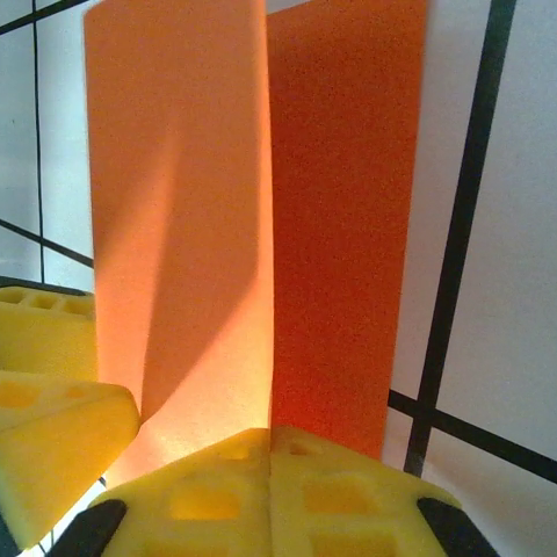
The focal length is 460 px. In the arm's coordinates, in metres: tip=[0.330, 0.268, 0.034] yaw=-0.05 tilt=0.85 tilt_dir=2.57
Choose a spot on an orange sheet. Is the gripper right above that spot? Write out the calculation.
Orange sheet: at (345, 58)
Spot straight below the gripper: (333, 421)
Offset right in the image ≈ 0.006 m
Offset up in the image ≈ 0.080 m
Image right, in the arm's axes = (cos(yaw), sin(yaw)) = (cos(-0.05), sin(-0.05)) = (0.999, -0.050)
Image up, in the arm's axes = (-sin(yaw), cos(yaw)) = (0.050, 0.999)
Move = offset right × image right + offset up × image up = 0.006 × (0.999, -0.050) + 0.080 × (0.050, 0.999) = (0.010, 0.080) m
New position = tip + move = (0.330, 0.268) + (0.010, 0.080) = (0.340, 0.348) m
Length of the move = √(0.010² + 0.080²) = 0.081 m
Lined up (within 0.02 m)? 0.081 ≥ 0.02, so no
